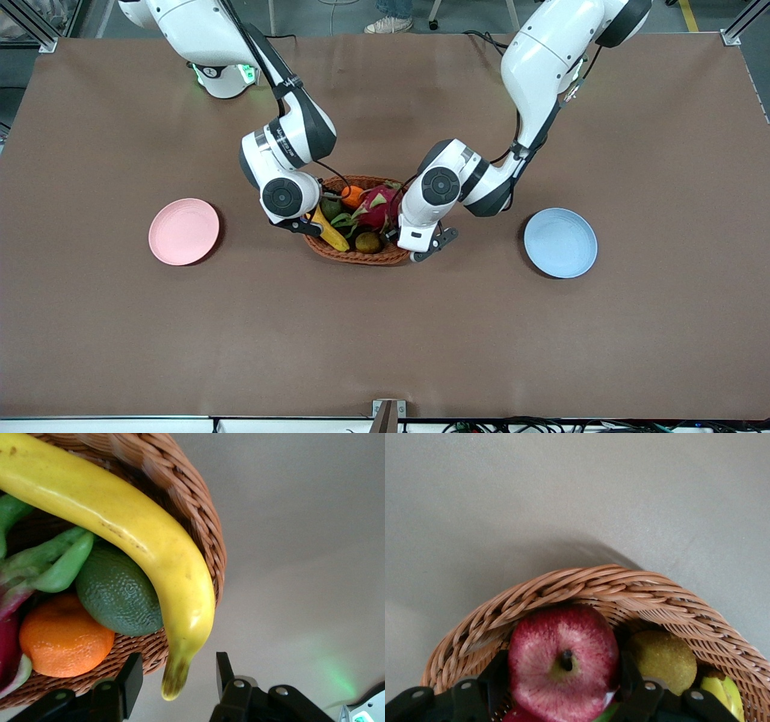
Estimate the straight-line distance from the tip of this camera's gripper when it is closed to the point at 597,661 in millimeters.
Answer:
40

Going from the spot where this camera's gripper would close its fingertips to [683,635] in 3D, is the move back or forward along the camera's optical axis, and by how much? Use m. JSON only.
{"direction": "forward", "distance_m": 0.028}

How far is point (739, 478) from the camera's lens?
190 millimetres

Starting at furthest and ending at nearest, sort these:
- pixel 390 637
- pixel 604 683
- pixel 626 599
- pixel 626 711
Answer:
pixel 390 637
pixel 626 599
pixel 604 683
pixel 626 711

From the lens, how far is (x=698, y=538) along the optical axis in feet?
0.666

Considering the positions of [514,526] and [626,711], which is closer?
[626,711]

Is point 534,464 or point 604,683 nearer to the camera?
point 604,683

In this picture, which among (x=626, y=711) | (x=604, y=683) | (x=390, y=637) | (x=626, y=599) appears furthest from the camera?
(x=390, y=637)

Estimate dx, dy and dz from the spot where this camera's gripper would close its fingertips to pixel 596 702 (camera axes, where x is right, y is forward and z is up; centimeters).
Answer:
(2.0, -3.4, -0.6)

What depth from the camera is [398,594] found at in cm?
19.4

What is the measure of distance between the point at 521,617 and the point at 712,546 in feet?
0.572

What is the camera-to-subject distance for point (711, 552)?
208 millimetres

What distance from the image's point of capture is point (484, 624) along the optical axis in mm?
138

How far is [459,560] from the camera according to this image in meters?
0.190

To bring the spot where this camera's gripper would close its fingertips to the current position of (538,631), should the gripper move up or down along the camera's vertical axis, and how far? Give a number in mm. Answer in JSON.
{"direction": "up", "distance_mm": 32}

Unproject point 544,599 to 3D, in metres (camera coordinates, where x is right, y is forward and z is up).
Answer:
(-0.020, 0.136, -0.012)

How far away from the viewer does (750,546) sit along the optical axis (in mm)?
210

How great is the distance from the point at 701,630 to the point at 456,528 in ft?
0.654

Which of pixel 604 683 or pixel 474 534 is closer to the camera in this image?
pixel 604 683

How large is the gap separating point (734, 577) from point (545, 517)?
183 millimetres

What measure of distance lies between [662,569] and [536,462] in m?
0.137

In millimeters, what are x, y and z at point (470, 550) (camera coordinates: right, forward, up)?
(-88, 188, 24)

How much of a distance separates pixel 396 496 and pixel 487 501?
2.58 inches

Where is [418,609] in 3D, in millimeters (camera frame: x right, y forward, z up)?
(-139, 200, -26)

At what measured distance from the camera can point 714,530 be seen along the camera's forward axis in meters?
0.202

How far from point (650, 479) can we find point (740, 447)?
7.5 centimetres

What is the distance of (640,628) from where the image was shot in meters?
0.210
